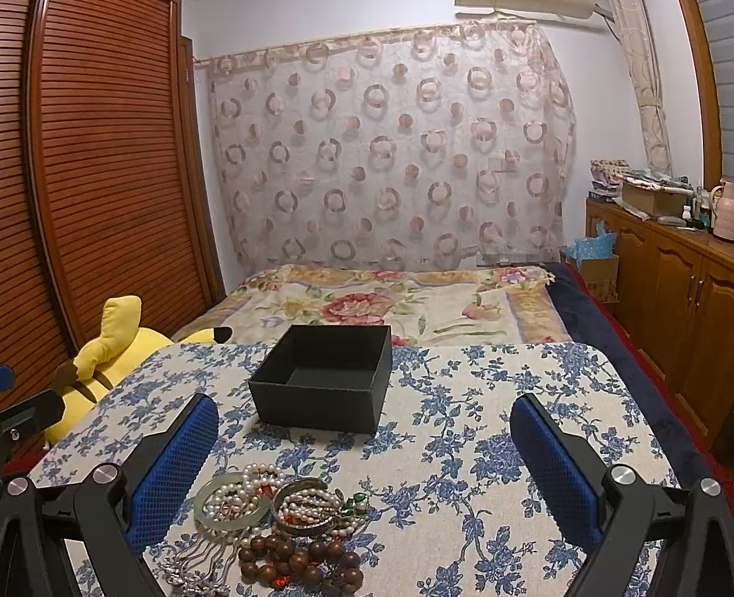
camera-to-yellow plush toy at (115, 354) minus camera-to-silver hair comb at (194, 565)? roughly 0.45 m
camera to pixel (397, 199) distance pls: roughly 2.16 m
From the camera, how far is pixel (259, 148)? roughly 2.14 m
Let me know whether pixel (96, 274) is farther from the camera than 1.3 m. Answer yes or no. no
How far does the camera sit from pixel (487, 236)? roughly 2.16 m
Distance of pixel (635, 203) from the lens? roughly 1.41 m
